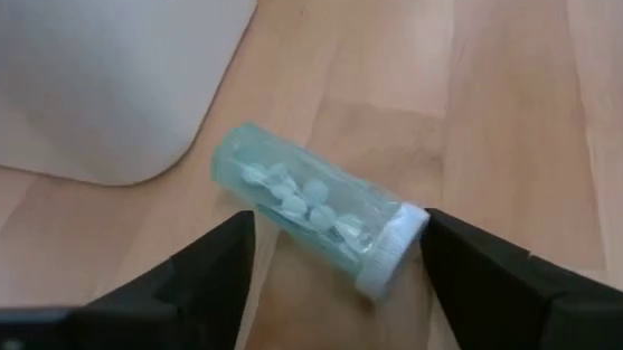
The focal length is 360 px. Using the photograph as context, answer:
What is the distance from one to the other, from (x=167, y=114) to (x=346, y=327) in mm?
83

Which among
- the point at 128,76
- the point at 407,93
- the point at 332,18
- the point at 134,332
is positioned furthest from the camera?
the point at 332,18

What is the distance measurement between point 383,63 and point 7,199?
0.15 metres

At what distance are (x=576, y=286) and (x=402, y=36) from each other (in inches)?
4.86

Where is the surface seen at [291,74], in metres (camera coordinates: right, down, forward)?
(-0.008, -0.042, 0.150)

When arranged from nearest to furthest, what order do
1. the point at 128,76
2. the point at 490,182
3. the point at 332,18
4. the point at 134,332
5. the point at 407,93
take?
the point at 134,332
the point at 128,76
the point at 490,182
the point at 407,93
the point at 332,18

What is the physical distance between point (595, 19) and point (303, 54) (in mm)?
128

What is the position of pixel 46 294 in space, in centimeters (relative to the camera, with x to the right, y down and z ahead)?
(-8.1, 3.7, 11.0)

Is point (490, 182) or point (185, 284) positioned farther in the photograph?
point (490, 182)

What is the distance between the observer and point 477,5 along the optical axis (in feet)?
0.54

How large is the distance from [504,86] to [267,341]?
0.12 metres

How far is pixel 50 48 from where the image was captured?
0.08 meters

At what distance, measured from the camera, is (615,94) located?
0.14 meters

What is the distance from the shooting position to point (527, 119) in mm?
132

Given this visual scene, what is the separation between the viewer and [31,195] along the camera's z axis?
0.421 feet

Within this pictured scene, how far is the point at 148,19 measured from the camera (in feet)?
0.31

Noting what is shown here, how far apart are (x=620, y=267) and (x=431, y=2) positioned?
0.13 m

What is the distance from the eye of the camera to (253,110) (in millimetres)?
142

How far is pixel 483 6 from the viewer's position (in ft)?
0.54

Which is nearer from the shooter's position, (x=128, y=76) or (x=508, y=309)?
(x=508, y=309)

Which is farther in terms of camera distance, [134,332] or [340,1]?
[340,1]

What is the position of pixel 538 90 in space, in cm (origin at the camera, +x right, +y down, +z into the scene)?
(8.8, -3.3, 13.8)

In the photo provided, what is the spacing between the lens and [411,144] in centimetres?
12.9
